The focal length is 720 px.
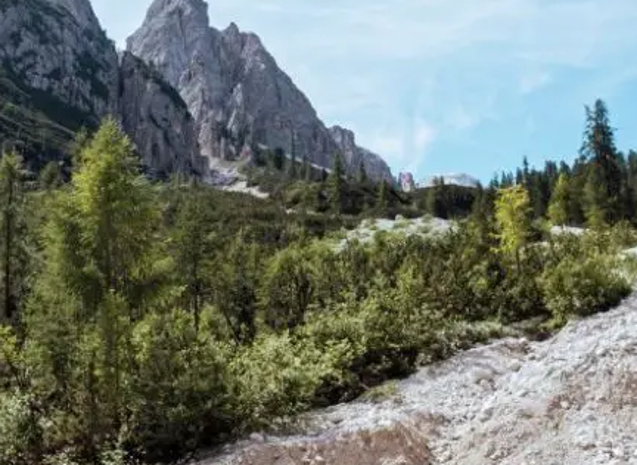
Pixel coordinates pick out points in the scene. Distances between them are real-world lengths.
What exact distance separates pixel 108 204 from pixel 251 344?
523 centimetres

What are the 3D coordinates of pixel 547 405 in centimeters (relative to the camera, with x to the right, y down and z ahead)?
(336, 255, 1023)

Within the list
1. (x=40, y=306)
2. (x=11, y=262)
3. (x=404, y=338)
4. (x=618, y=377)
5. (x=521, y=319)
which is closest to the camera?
(x=618, y=377)

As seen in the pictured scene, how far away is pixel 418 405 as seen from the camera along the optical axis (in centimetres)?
1168

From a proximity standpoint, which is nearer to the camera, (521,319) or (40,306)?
(40,306)

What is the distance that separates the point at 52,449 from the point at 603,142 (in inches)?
2405

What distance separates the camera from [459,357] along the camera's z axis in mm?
14232

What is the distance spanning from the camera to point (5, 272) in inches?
1126

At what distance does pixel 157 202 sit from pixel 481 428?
658 centimetres

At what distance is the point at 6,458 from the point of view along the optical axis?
10.9 metres

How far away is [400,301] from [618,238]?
13842 mm

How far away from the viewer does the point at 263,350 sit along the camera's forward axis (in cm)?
1323

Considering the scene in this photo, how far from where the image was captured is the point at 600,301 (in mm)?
16613

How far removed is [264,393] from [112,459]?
260cm

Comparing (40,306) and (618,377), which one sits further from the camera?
(40,306)

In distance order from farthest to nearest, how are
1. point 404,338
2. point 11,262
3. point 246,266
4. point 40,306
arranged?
point 246,266
point 11,262
point 404,338
point 40,306

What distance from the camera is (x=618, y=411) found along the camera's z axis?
992 centimetres

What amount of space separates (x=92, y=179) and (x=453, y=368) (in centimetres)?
735

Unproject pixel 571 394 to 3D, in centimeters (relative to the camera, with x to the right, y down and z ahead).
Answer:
(376, 243, 1036)

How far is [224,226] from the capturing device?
217 feet

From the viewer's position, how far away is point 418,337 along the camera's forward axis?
47.9ft

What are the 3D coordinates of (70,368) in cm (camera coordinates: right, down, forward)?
(-410, 230, 1200)

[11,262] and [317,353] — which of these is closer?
[317,353]
